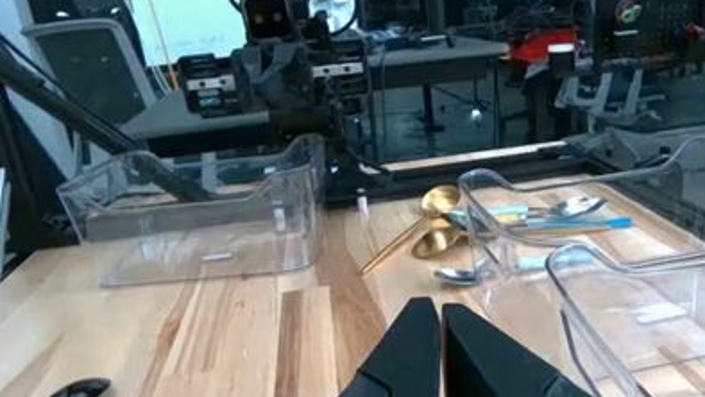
- Using depth, how far is pixel x=22, y=333 from pixel x=251, y=120? Measure in cm.
- ~65.8 cm
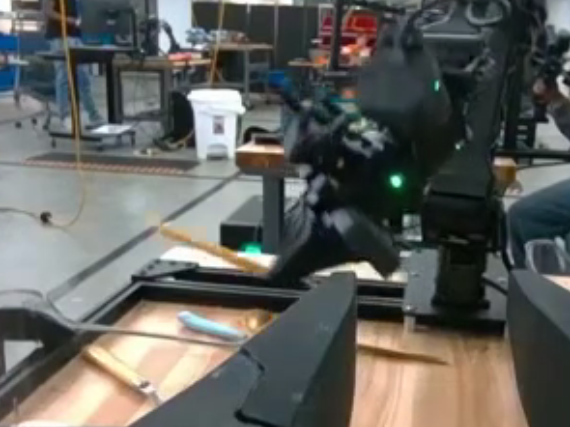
- Using depth, how far is pixel x=225, y=333 from pixel x=84, y=422? Measure in cm.
- ~16.9 cm
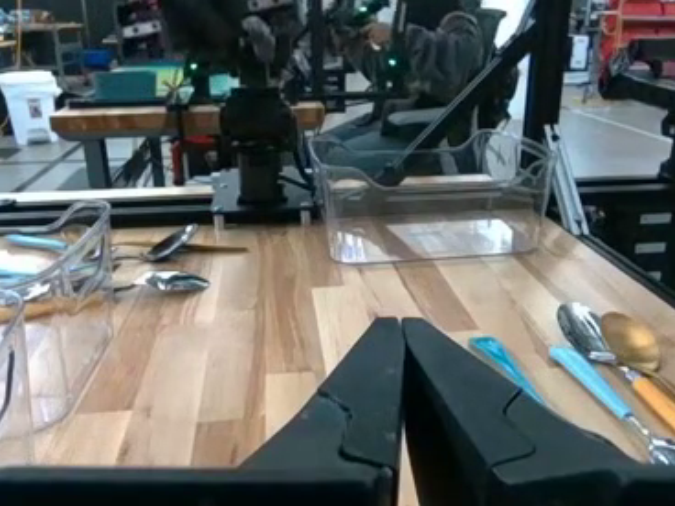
- Using depth, how far is pixel x=474, y=274 from pixel x=542, y=52? Measure in cm.
- ~31.2 cm
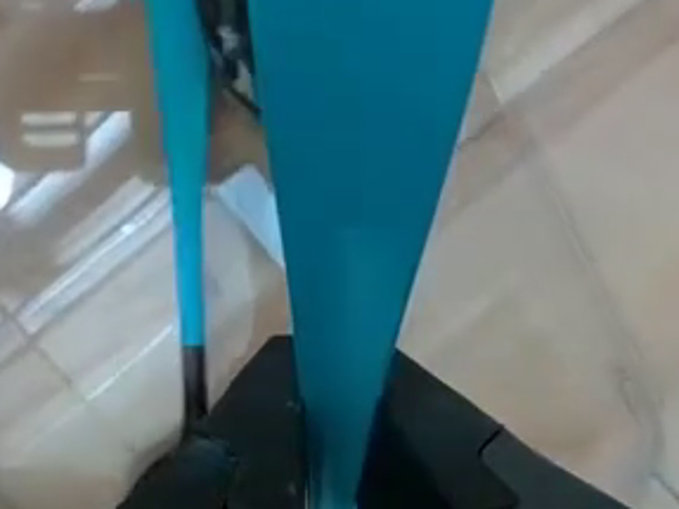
- Using depth, how far is pixel x=8, y=74 from pixel x=658, y=320? Measure in cm.
- ~15.8 cm
